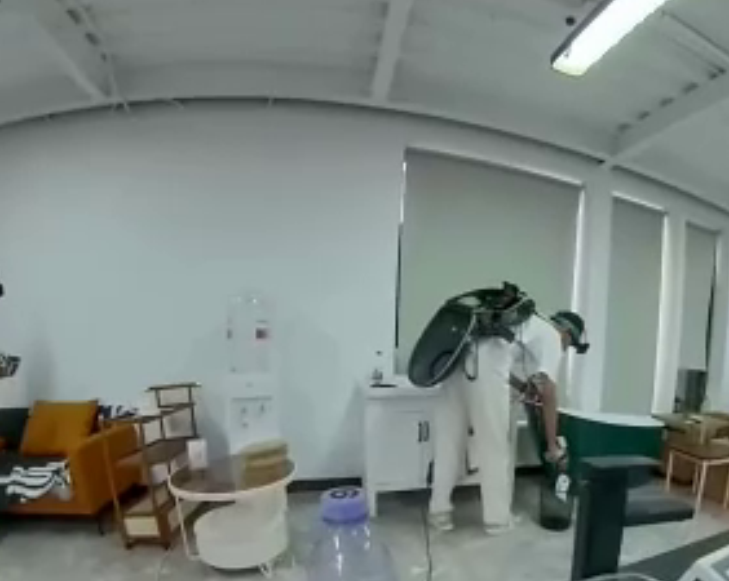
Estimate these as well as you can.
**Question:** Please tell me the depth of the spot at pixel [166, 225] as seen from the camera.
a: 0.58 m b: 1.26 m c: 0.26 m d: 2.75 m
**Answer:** d

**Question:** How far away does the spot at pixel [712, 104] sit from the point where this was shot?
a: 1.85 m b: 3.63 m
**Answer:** a

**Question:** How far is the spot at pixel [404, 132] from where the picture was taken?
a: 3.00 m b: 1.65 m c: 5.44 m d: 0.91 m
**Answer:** a

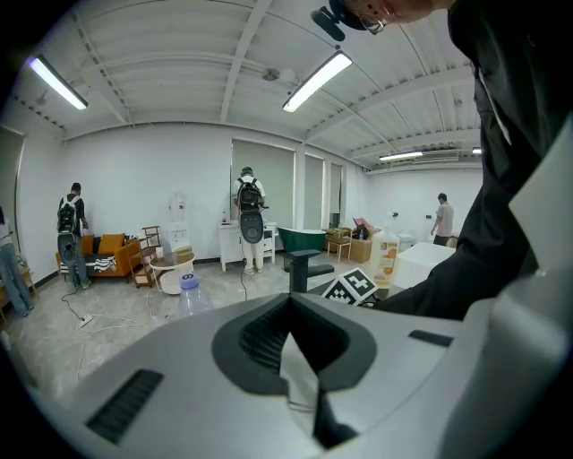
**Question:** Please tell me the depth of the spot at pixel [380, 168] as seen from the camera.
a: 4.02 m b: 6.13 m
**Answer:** a

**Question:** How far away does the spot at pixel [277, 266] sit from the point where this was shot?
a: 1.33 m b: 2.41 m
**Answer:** b

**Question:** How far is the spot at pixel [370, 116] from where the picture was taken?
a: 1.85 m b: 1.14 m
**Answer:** a

